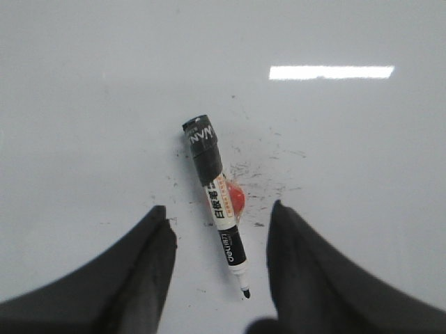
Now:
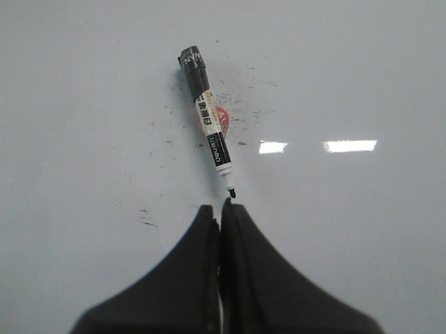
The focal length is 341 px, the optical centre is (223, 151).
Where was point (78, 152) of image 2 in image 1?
[65, 226]
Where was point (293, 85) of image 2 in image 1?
[328, 158]
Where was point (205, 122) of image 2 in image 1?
[217, 215]
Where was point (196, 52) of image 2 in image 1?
[206, 126]
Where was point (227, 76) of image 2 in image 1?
[244, 144]
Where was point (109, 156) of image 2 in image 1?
[101, 232]
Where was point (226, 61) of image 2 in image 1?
[243, 124]
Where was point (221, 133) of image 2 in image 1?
[235, 227]
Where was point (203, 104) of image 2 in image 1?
[215, 193]
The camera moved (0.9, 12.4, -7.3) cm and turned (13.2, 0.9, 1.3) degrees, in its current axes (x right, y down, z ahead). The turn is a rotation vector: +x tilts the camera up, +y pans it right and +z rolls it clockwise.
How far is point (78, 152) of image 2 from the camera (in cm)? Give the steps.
In image 1: (65, 226)
Lens distortion: small
Without the rotation = (65, 226) rotated by (-13.2, -0.9, -1.3) degrees = (48, 320)
Shift in y = 320 - 152 = 168 px
Pixels from centre = 320 - 151 = 169 px
Depth = (focal length * move down - pixels from centre * move ahead) / shift = (341 * 12.4 - 169 * (-7.3)) / 168 = (4228.4 - (-1233.7)) / 168 = 5462.1 / 168 = 32.5 cm
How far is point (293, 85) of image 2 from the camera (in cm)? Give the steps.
In image 1: (328, 158)
Lens distortion: small
Without the rotation = (328, 158) rotated by (-13.2, -0.9, -1.3) degrees = (326, 236)
Shift in y = 236 - 85 = 151 px
Pixels from centre = 236 - 151 = 85 px
Depth = (focal length * move down - pixels from centre * move ahead) / shift = (341 * 12.4 - 85 * (-7.3)) / 151 = (4228.4 - (-620.5)) / 151 = 4848.9 / 151 = 32.1 cm
